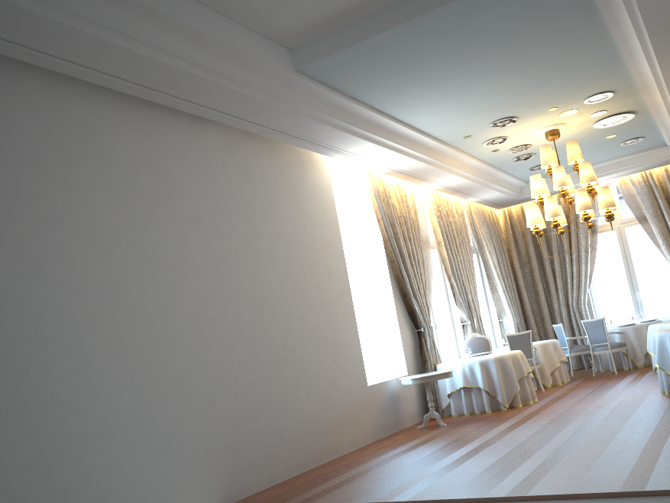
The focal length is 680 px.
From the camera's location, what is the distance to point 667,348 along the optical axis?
910 cm

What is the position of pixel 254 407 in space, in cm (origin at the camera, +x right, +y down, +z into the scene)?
(-88, 171, 738)

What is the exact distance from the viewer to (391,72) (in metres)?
7.79

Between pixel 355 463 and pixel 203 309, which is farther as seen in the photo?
pixel 355 463

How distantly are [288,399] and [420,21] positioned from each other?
4.41m

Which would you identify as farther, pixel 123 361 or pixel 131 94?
pixel 131 94

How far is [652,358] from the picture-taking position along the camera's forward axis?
474 inches

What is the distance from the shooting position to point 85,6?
517 cm

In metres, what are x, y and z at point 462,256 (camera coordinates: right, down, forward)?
(2.58, 0.10, 13.75)

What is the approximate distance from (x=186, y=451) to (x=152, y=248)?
77.6 inches

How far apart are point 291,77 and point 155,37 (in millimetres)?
1854

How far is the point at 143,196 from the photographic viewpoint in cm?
666

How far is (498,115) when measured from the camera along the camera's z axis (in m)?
10.1

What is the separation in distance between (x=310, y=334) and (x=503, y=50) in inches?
162

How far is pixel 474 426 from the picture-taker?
30.4 feet

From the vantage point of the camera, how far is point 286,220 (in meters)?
8.77

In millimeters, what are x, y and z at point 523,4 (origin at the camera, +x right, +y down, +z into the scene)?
(1853, -2419, 6734)

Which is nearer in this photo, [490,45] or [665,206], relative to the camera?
[490,45]

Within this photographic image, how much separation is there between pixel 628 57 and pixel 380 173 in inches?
166

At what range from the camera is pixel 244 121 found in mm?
7749

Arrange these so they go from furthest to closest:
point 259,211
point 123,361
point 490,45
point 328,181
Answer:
point 328,181 > point 259,211 > point 490,45 > point 123,361

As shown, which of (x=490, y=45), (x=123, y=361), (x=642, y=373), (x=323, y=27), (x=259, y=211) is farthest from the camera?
(x=642, y=373)

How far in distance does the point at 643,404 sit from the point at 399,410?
341cm
